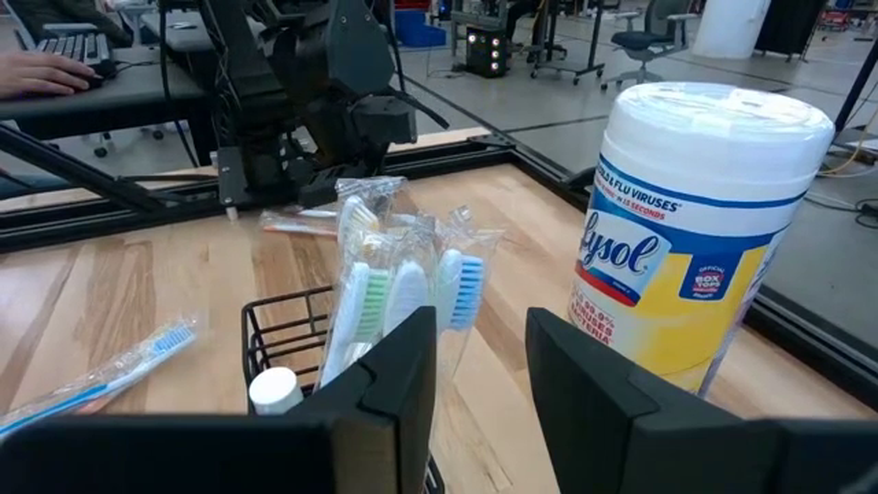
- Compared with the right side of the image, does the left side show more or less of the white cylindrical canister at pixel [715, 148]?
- less
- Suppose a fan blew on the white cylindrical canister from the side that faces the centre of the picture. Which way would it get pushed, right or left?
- right
